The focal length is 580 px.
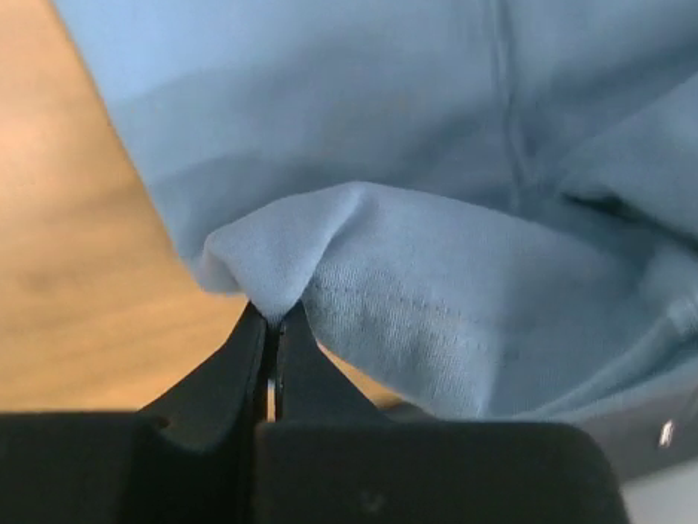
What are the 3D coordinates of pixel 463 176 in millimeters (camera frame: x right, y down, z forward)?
(42, -32, 219)

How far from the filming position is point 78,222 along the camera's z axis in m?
0.193

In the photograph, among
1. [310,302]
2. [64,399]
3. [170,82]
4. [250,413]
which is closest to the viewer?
[250,413]

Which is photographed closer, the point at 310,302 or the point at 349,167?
the point at 310,302

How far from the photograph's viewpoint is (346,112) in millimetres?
198

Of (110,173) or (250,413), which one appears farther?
(110,173)

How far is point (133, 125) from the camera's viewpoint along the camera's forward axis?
0.180 m

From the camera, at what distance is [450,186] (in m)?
0.219

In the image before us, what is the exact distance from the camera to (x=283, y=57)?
184 mm

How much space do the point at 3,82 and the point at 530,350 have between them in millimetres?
183

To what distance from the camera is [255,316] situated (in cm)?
12.9

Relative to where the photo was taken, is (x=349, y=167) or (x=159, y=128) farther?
(x=349, y=167)

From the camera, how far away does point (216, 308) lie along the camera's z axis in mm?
228

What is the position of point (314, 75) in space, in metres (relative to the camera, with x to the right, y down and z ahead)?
(-0.011, -0.061, 0.189)

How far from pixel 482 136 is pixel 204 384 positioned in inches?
6.26

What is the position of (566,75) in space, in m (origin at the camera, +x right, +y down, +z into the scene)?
(0.077, -0.067, 0.211)

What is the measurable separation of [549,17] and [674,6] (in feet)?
0.145

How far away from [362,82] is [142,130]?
0.074 m

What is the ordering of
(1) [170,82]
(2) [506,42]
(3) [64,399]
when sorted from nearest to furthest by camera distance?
1. (1) [170,82]
2. (2) [506,42]
3. (3) [64,399]

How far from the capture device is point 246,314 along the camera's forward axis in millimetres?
131

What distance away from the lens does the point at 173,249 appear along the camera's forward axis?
20.8 centimetres

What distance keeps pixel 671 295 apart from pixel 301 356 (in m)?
0.141

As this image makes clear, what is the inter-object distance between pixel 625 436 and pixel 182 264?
0.282m
